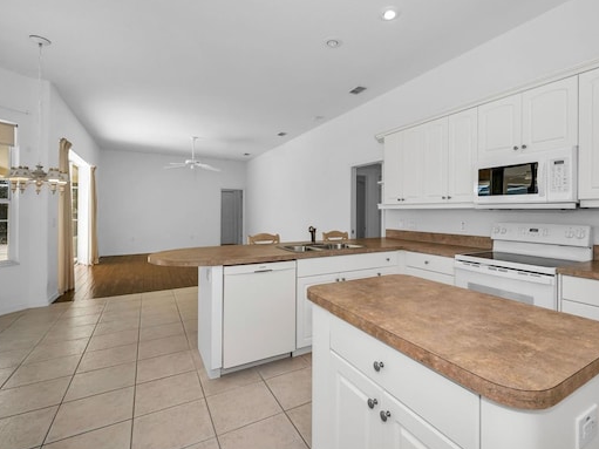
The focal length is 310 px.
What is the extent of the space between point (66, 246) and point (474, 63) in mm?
5909

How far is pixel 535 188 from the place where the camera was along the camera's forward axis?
2.14 meters

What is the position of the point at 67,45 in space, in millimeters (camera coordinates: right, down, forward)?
(-2287, -1789, 3376)

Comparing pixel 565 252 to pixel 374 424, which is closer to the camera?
pixel 374 424

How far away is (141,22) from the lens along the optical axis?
2.89 metres

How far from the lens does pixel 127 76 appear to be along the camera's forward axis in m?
4.05

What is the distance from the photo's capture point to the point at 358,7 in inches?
98.6

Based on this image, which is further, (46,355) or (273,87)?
(273,87)

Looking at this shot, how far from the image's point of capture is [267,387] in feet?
7.49

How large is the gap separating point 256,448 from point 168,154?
28.9 feet

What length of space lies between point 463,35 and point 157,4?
267 cm

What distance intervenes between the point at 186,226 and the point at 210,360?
25.2 ft

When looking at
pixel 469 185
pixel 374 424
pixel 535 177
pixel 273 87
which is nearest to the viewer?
pixel 374 424

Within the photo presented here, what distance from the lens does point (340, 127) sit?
5.27 metres

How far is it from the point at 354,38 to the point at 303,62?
2.37 ft

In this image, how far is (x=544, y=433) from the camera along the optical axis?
583 mm

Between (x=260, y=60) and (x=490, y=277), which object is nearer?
(x=490, y=277)

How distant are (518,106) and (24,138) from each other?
5.44 meters

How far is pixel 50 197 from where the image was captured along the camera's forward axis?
4607 millimetres

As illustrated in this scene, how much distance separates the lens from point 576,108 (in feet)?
6.32

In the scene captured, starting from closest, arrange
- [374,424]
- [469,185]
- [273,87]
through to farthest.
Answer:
[374,424]
[469,185]
[273,87]

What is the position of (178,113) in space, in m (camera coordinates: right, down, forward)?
(-1.97, -1.85, 5.43)

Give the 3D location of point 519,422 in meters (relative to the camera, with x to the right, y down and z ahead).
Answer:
(0.43, 0.39, 0.58)
